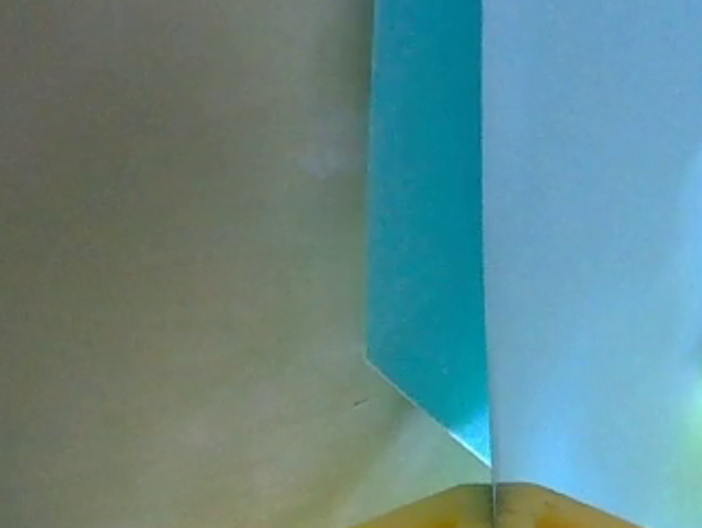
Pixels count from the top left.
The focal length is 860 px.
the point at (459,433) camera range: 0.101 meters
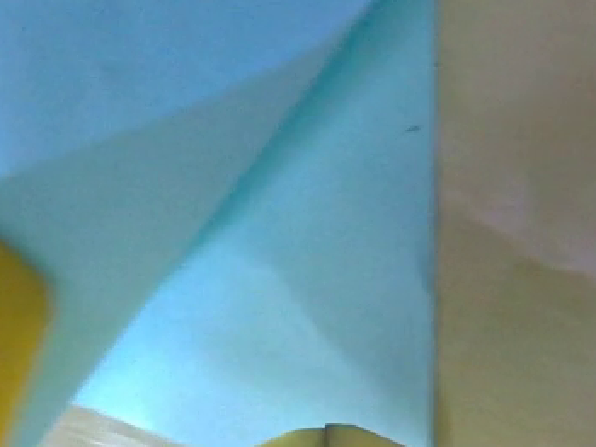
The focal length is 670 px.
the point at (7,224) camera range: 0.081 meters
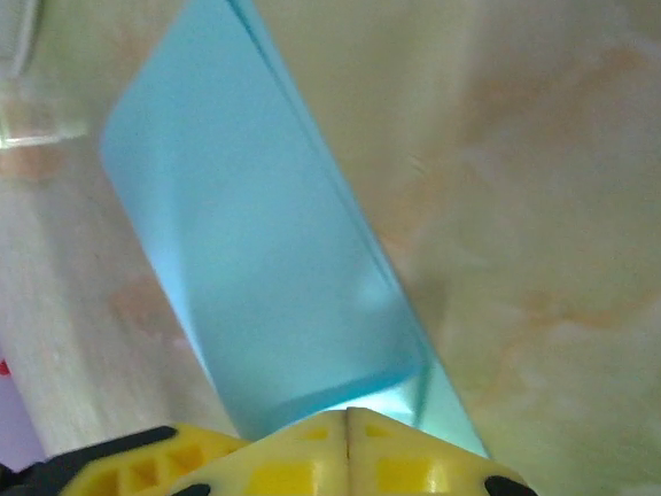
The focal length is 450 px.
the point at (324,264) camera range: 0.105 meters
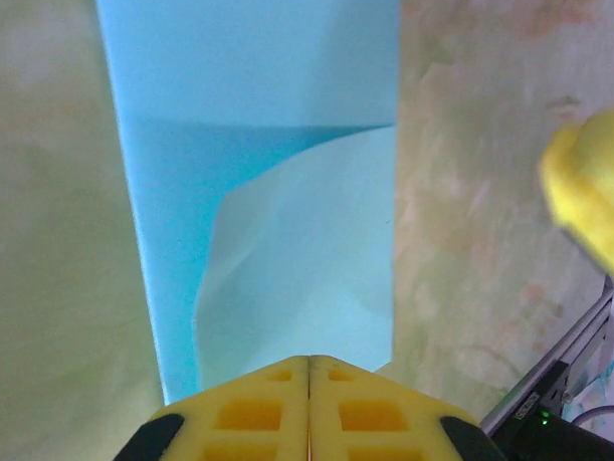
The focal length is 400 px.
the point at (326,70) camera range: 0.118 meters
